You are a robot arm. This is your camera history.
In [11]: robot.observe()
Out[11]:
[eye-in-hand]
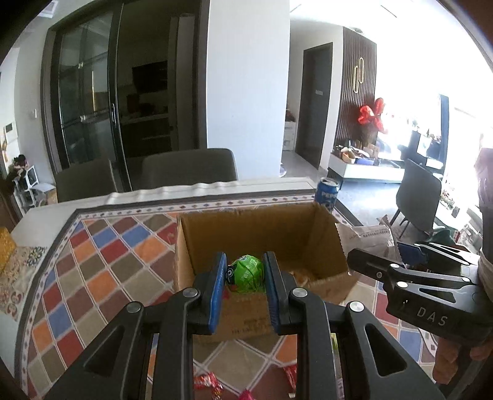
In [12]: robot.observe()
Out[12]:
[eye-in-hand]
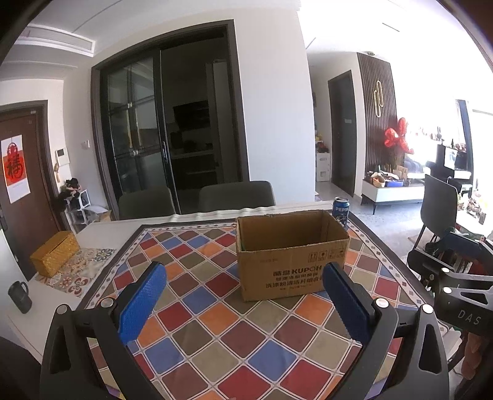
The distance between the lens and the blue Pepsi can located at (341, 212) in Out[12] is 0.611m.
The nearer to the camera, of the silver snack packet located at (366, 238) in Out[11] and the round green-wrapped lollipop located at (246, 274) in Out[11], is the round green-wrapped lollipop.
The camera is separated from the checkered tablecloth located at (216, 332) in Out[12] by 0.328m.
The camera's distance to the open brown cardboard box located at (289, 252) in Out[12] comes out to 0.339m.
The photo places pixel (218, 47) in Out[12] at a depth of 1.574m.
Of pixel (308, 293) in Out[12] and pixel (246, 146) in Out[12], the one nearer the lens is pixel (308, 293) in Out[12].
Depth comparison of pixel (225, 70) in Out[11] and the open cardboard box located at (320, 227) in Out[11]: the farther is pixel (225, 70) in Out[11].
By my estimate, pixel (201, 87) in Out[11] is 1.080m from the camera.
